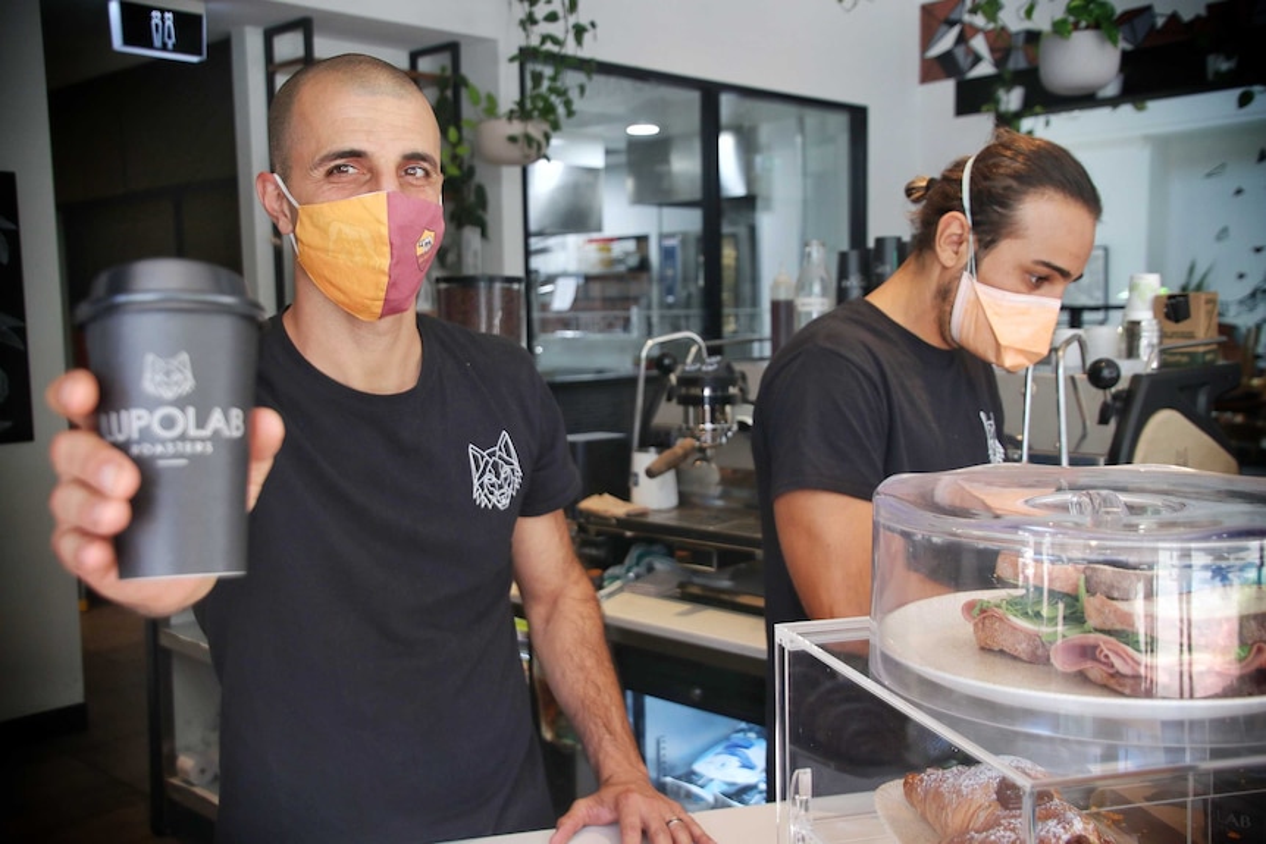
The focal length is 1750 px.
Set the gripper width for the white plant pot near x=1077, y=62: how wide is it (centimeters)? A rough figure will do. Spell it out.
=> Twenty centimetres
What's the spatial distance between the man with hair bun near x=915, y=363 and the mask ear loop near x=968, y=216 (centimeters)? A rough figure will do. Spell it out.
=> Seventeen centimetres
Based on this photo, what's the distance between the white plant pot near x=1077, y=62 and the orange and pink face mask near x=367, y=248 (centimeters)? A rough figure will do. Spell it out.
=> Two hundred ninety-two centimetres
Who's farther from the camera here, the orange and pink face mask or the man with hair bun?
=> The man with hair bun
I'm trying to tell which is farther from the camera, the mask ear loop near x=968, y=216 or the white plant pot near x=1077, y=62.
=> The white plant pot
